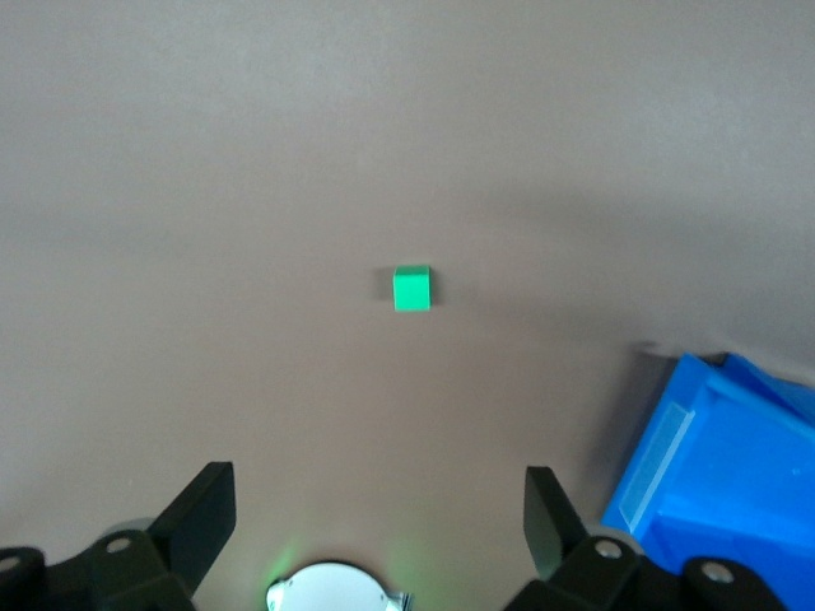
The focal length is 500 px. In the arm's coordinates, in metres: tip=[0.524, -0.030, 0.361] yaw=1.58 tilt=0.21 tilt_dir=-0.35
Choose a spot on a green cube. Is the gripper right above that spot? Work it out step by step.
Green cube: at (411, 280)
Where the gripper would land: (426, 278)
Gap right in the image: about -0.014 m
Gap up in the image: about -0.003 m
Image right, in the arm's axes = (cos(yaw), sin(yaw)) = (cos(1.58), sin(1.58)) = (-0.009, 1.000)
Image up, in the arm's axes = (-sin(yaw), cos(yaw)) = (-1.000, -0.009)
Move = gap right * image right + gap up * image up = -0.014 * (-0.009, 1.000) + (-0.003) * (-1.000, -0.009) = (0.003, -0.014) m
Target = tip + move = (0.524, -0.030) + (0.003, -0.014) = (0.527, -0.044) m
Distance to move = sqrt(0.003^2 + (-0.014)^2) = 0.014 m
Lined up (within 0.02 m)? 0.014 < 0.02, so yes
